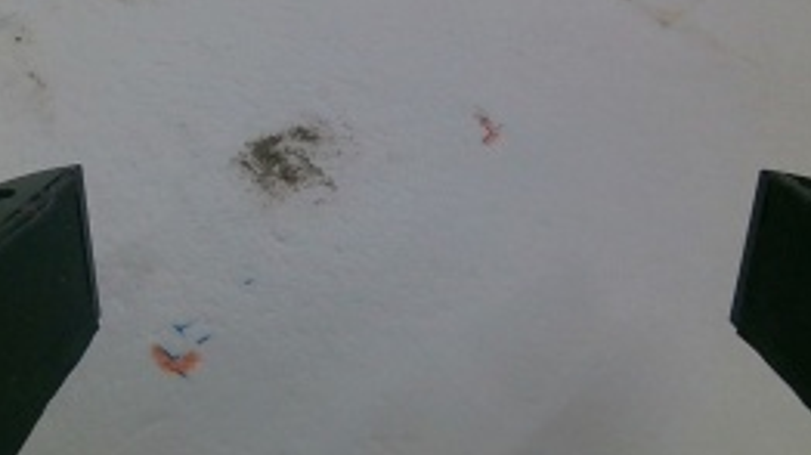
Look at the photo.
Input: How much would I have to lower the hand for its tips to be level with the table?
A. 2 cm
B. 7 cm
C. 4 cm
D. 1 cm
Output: C. 4 cm
